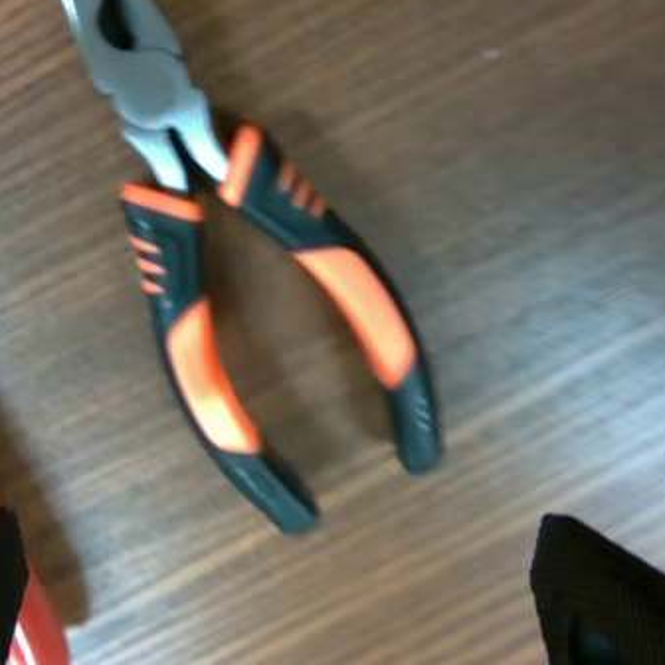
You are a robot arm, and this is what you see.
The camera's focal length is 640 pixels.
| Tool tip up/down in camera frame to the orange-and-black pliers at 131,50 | Up. |
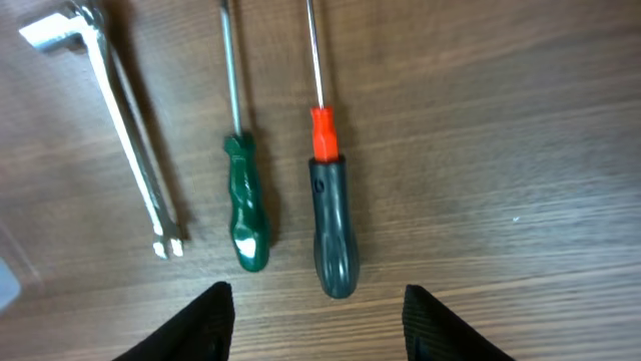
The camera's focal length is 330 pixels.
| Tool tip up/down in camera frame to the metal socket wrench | Up. |
